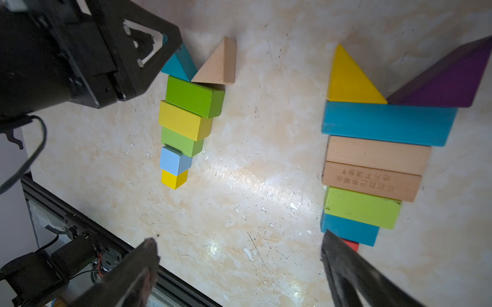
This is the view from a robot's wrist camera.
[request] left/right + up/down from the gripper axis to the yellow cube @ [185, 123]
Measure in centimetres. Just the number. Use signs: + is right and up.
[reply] (-6.7, 2.2)
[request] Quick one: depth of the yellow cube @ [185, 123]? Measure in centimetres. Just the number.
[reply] 20.5
